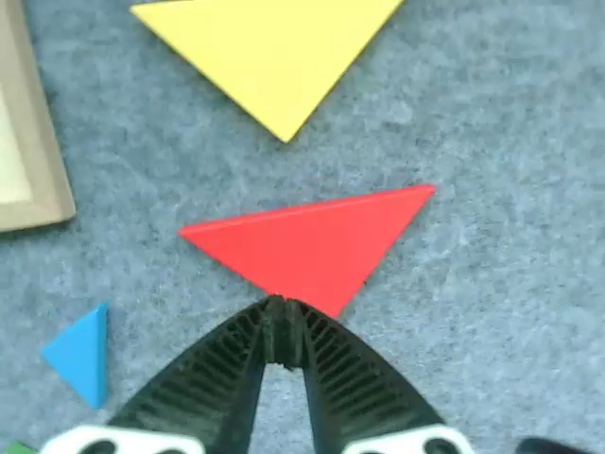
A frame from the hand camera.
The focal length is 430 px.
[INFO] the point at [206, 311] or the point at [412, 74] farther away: the point at [206, 311]
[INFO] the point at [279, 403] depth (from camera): 18.1 cm
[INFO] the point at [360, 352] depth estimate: 10.1 cm
